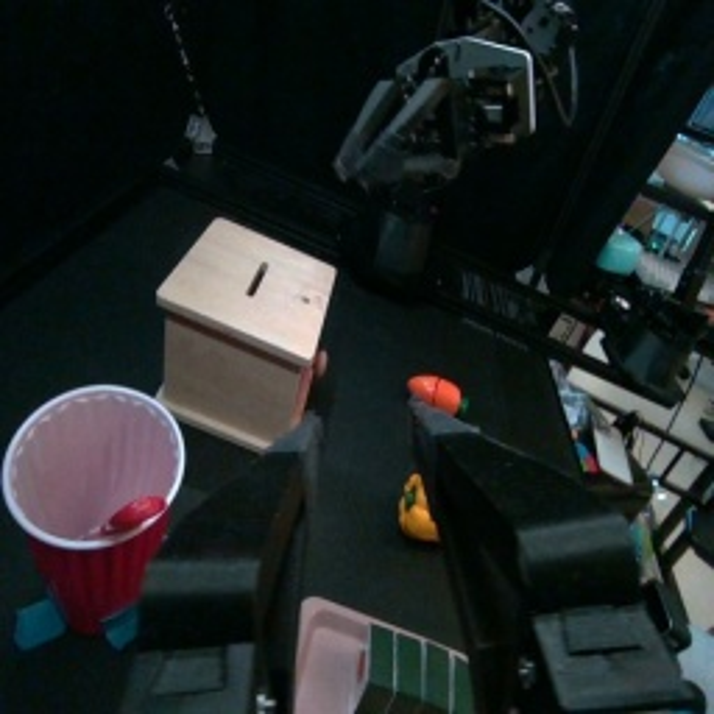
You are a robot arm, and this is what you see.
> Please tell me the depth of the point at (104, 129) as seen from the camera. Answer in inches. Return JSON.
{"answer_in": 22.3}
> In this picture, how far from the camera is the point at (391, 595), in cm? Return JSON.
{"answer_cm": 38.8}
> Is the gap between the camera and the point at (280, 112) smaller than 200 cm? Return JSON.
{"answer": true}
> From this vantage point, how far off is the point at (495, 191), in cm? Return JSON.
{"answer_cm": 83.7}
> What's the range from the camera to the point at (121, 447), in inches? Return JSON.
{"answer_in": 12.6}
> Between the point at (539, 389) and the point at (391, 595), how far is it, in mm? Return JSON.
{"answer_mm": 399}
